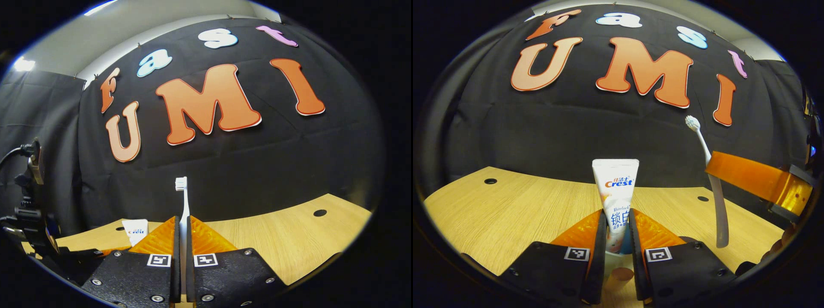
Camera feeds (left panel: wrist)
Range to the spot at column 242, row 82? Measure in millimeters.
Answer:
Around 440 mm
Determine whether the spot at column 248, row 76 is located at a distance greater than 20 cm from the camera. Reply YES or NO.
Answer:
YES
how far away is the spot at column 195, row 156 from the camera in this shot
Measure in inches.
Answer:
Around 20.1 in
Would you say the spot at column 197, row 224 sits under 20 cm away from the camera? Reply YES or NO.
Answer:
YES
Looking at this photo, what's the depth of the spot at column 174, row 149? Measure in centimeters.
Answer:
Around 53.4 cm
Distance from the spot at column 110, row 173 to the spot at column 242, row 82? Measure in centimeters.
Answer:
Around 84.3 cm
